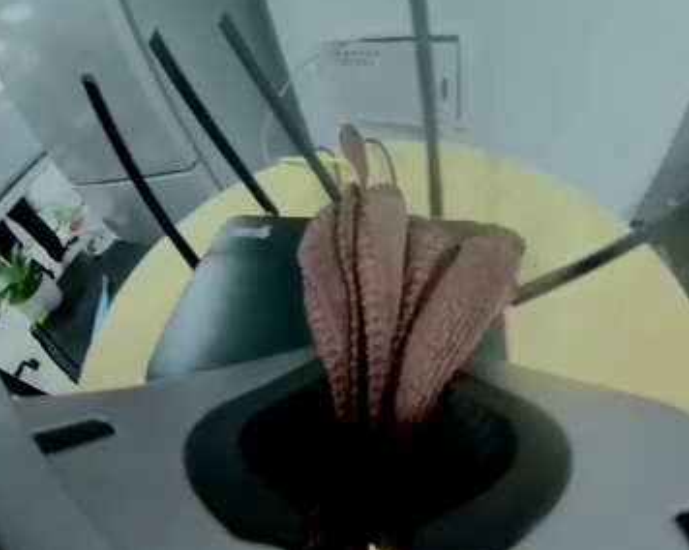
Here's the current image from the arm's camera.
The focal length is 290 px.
Operator: Depth comparison between the point at column 482, row 144 and the point at column 155, row 103: which is farther?
Robot: the point at column 482, row 144
Operator: how far away is the point at column 211, row 351 from the camera in this shot
Robot: approx. 8.3 inches
Operator: Which has the lower depth value, the point at column 151, row 150 or the point at column 157, row 324?
Robot: the point at column 157, row 324
Operator: Say how far the point at column 629, row 186 is from the point at column 546, row 355.
Robot: approx. 26.1 inches
Operator: Please tell me the depth of the point at column 546, row 355 as seen from the camera.
Robot: approx. 7.7 inches
Operator: The point at column 155, row 103 from the point at column 157, row 324, distance?
Robot: approx. 15.3 inches
